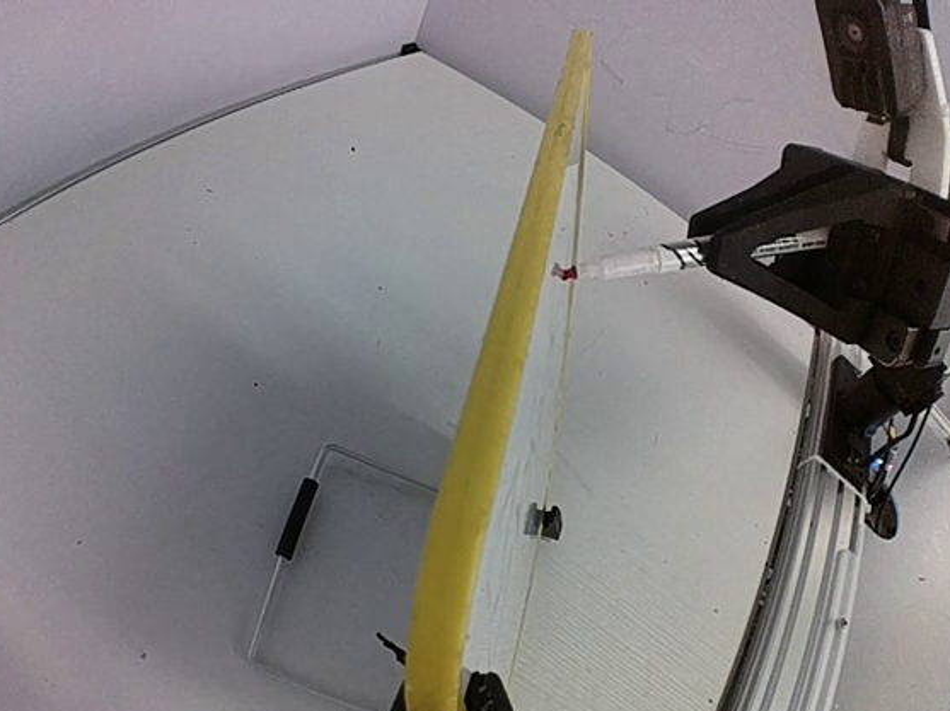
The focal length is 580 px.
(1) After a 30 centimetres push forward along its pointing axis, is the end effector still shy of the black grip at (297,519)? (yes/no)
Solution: No.
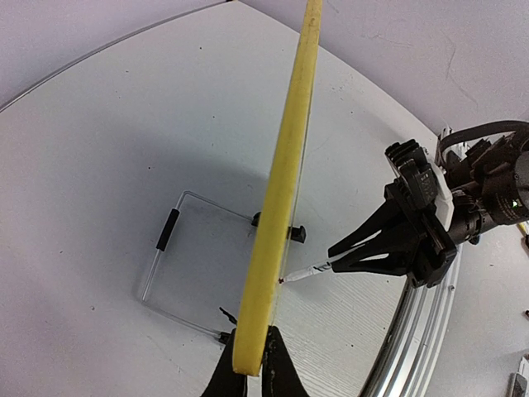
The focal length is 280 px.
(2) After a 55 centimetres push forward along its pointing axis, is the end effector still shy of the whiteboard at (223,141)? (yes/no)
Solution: No.
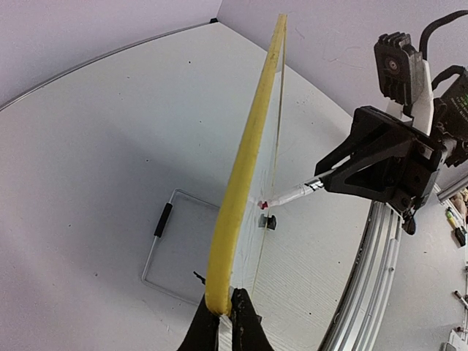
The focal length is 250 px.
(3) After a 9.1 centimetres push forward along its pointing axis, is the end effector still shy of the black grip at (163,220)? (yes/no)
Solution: Yes.
